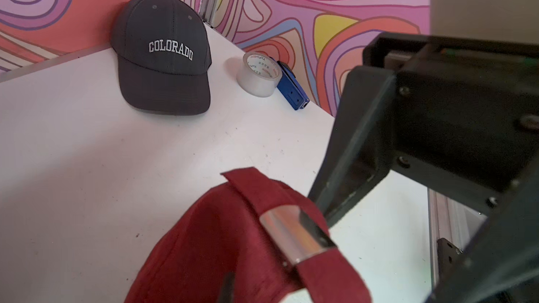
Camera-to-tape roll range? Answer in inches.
21.0
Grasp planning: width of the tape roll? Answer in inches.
3.4
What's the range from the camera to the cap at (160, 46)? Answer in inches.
16.6
